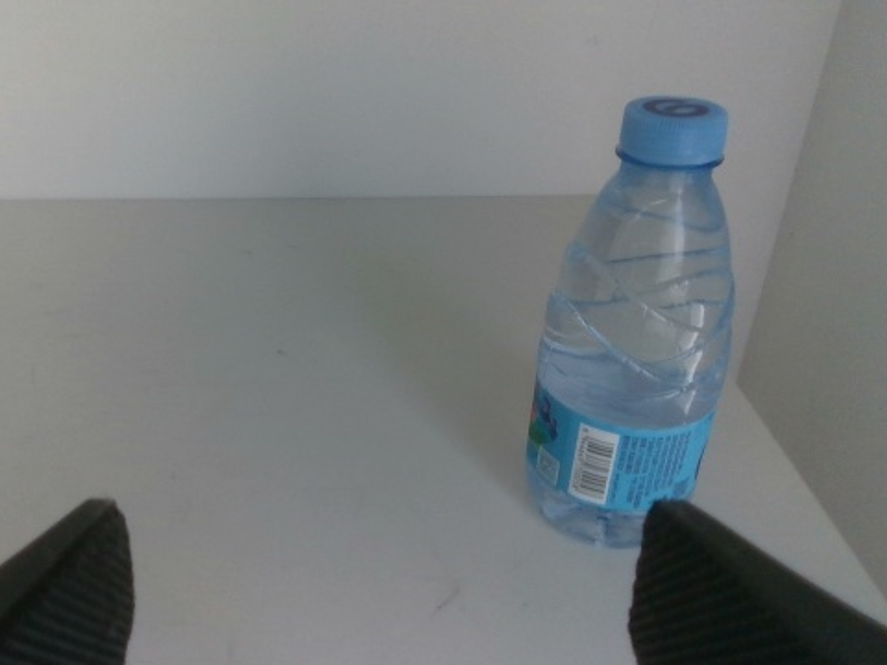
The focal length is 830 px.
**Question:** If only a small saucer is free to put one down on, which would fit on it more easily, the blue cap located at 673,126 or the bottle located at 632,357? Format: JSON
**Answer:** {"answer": "the blue cap"}

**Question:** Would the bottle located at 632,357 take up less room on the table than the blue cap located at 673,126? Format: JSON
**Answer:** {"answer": "no"}

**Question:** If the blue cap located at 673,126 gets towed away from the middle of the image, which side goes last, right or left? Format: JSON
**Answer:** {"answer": "left"}

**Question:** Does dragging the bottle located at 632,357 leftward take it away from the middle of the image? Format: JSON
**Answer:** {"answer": "no"}

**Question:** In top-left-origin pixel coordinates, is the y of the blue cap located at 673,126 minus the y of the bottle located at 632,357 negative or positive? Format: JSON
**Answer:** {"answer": "negative"}

